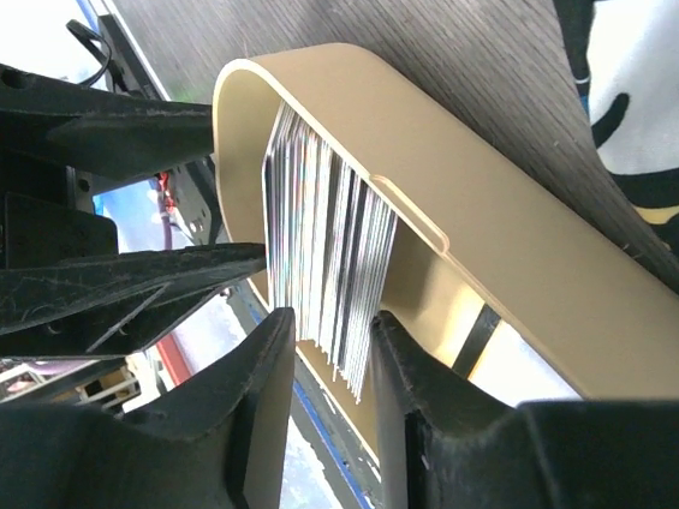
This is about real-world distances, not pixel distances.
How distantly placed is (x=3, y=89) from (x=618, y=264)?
0.185 metres

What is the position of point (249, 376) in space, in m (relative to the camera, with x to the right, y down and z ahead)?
(-0.016, 0.022, 0.092)

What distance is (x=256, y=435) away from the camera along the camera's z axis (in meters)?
0.081

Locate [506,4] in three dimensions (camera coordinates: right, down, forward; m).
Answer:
(0.039, -0.059, 0.121)

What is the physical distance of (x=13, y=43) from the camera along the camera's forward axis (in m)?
0.593

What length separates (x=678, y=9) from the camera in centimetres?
6.9

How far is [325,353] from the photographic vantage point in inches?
7.14

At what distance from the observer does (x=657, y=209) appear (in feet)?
0.280

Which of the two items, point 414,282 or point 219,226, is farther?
point 219,226

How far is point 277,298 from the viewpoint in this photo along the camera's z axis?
7.43 inches

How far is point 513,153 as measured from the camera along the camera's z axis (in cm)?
13.5

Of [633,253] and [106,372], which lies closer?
[633,253]

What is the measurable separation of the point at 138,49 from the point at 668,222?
0.381 m

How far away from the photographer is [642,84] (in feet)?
0.254

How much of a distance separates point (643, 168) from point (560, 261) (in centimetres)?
2.8

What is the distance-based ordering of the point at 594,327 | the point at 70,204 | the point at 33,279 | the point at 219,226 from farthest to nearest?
the point at 219,226 > the point at 70,204 > the point at 33,279 > the point at 594,327

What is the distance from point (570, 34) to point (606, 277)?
0.050m

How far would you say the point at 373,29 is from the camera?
6.42 inches

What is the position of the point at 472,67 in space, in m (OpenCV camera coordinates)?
(0.035, -0.049, 0.136)

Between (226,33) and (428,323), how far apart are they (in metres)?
0.169

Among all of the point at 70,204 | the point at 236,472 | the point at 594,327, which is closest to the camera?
the point at 236,472

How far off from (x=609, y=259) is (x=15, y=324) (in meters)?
0.159

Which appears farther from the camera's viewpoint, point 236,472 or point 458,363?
point 458,363
